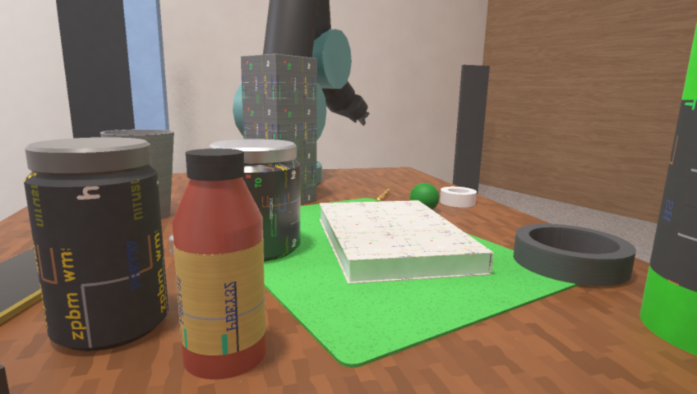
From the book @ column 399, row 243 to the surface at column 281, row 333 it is 148 millimeters.
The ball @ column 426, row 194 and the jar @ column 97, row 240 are 405 millimeters apart.
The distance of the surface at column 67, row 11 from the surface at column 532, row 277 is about 2345 millimeters.
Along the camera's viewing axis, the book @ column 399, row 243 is 388 millimeters out.
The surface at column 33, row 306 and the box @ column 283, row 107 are 346 millimeters apart.
